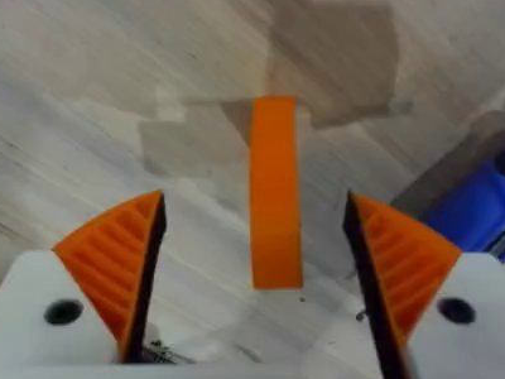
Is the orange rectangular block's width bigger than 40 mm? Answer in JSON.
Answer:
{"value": false}
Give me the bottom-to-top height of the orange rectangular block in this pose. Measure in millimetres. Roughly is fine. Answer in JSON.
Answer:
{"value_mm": 89}
